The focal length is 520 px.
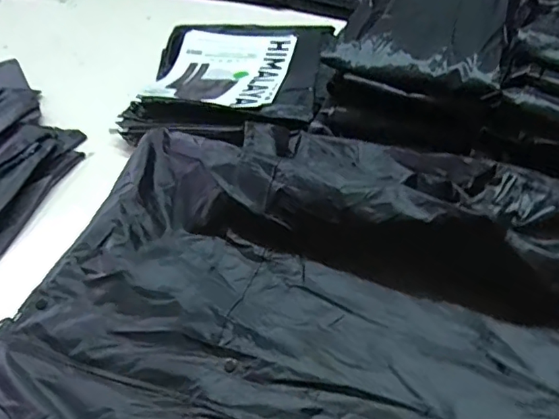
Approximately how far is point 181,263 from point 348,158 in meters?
0.267

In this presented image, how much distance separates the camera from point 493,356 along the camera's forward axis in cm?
52.5

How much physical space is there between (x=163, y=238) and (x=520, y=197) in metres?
0.426

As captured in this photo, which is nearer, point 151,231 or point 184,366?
point 184,366

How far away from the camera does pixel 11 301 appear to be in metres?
0.725

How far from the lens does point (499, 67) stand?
636mm

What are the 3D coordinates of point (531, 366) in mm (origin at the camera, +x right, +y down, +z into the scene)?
(247, 154, 513)

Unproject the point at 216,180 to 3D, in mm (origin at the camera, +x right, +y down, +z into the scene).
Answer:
(-81, -37, 672)

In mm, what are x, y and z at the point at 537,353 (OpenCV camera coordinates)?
(258, 144, 522)

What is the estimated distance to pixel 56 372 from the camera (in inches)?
21.78

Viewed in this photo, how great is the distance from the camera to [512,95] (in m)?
0.610

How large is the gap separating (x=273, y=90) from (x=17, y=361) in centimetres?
54.2

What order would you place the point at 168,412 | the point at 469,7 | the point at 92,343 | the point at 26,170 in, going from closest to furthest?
1. the point at 168,412
2. the point at 92,343
3. the point at 469,7
4. the point at 26,170

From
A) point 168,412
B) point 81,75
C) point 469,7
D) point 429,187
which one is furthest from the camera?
point 81,75

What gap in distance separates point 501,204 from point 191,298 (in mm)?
349

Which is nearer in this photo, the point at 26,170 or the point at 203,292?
the point at 203,292

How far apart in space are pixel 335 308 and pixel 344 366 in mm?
79

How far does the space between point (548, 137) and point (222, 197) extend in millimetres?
395

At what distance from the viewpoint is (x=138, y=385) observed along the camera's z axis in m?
0.538

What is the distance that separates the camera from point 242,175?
658 mm

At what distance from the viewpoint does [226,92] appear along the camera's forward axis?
0.856 metres

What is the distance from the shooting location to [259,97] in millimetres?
833
